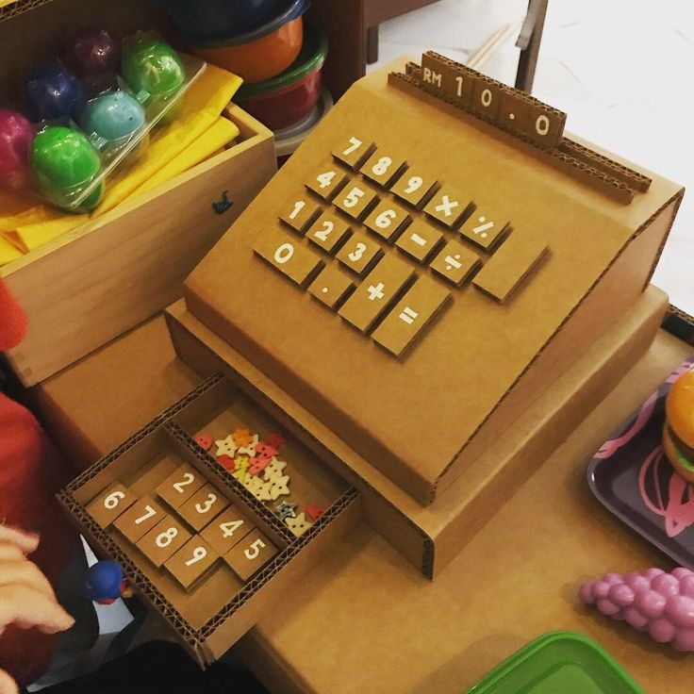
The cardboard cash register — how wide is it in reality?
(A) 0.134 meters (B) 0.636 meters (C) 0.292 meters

(C)

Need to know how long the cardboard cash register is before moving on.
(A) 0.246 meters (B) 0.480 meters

(B)

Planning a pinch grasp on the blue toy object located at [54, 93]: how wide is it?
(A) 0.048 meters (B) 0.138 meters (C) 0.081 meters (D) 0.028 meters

(A)

